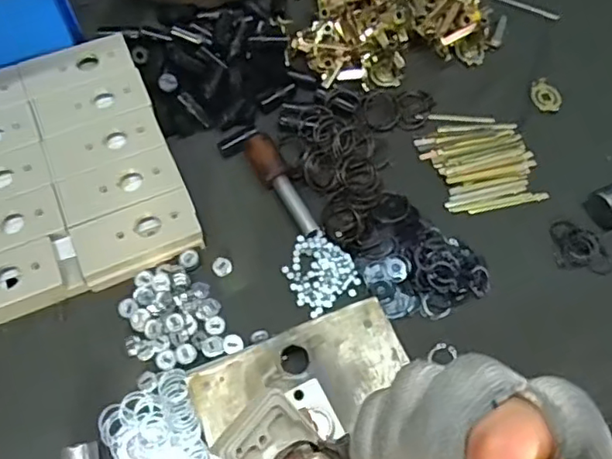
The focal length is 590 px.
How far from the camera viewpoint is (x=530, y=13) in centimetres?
57.8

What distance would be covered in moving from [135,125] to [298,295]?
0.642 ft

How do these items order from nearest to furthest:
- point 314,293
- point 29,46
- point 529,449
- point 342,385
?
point 529,449 → point 342,385 → point 314,293 → point 29,46

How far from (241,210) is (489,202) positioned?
0.678 feet

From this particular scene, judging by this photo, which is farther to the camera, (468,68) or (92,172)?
(468,68)

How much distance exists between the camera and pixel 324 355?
0.417 metres

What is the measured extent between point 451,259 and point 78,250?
0.283 metres

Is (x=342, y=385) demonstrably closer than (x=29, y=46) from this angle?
Yes

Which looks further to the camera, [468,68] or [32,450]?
[468,68]

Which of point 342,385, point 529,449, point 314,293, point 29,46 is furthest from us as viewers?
point 29,46

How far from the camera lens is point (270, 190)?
48.8cm

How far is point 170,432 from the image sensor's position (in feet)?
1.356

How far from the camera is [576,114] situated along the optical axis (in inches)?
20.93

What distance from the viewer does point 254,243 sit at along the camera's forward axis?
0.476 m

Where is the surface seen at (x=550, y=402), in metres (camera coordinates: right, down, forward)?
(0.072, 0.051, 0.176)

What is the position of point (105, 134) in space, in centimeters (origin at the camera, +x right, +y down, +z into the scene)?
(-16.5, -7.9, 48.8)

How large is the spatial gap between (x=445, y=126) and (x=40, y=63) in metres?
0.357

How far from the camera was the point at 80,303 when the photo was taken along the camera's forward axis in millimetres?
448

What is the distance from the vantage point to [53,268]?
1.441ft

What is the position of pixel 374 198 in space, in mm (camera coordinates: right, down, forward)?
(56, -25, 490)

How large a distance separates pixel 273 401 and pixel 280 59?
0.352m

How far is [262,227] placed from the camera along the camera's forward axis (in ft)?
1.580

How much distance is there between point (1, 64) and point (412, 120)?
362 mm
